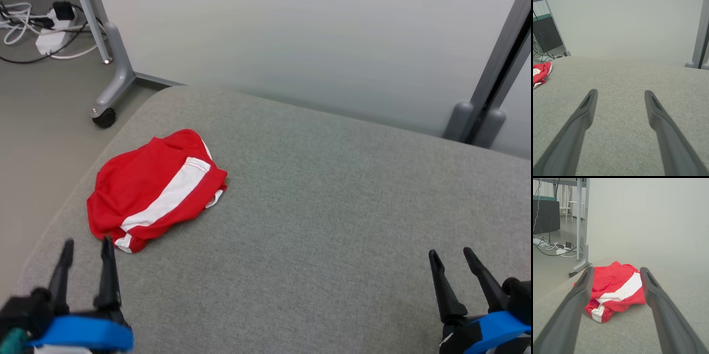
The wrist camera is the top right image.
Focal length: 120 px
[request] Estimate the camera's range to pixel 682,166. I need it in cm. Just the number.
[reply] 5.4
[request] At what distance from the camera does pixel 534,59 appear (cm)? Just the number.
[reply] 188.1
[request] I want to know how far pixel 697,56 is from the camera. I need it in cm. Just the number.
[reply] 54.7
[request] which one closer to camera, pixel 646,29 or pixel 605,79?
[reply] pixel 605,79
